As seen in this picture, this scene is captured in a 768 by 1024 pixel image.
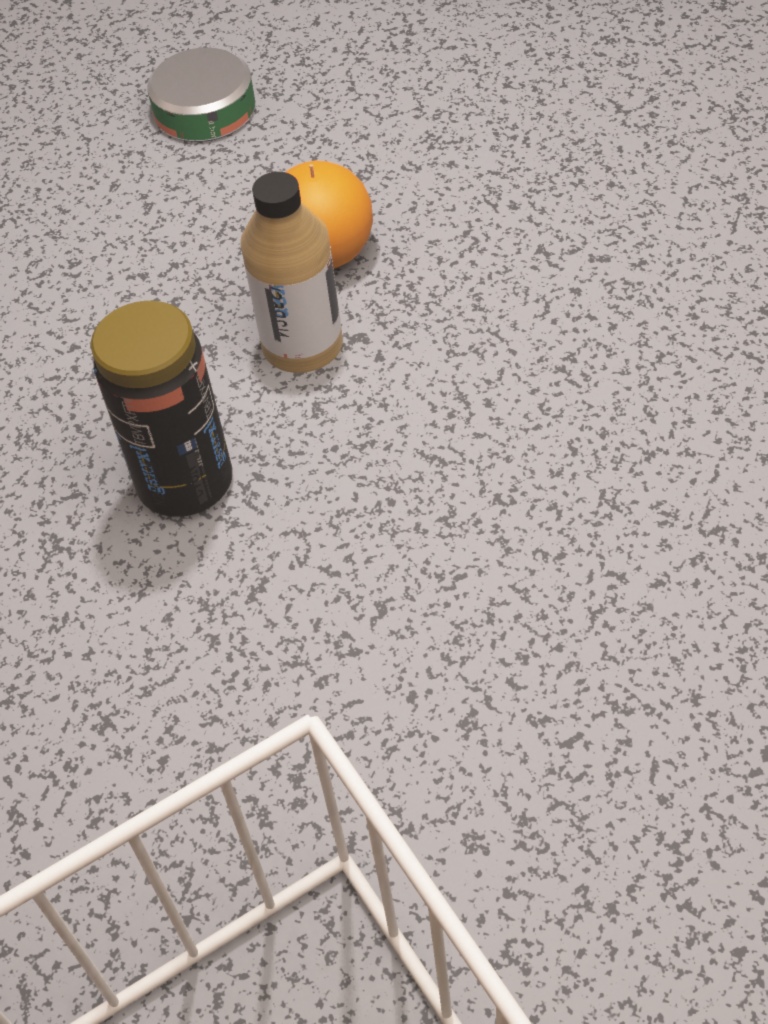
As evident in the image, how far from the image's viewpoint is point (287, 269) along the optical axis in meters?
0.93

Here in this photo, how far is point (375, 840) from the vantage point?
2.132 feet

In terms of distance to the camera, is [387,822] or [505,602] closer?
[387,822]

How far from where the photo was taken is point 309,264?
929mm

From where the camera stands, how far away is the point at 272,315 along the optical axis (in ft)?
3.16

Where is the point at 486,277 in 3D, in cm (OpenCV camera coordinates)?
(7.5, -17.2, 104.8)

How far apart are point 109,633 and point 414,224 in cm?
40.6

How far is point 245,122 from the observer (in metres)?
1.17

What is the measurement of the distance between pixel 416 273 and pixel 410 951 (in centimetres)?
51.1

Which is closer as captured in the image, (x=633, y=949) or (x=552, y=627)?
(x=633, y=949)

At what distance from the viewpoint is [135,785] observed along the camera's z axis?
824mm

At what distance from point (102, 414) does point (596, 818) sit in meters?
0.44

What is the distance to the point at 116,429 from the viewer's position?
87.9cm

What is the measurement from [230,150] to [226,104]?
36mm

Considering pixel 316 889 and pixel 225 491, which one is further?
pixel 225 491

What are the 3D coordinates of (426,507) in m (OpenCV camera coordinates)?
(0.028, -0.003, 0.927)

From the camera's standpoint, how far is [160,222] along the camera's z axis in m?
1.11
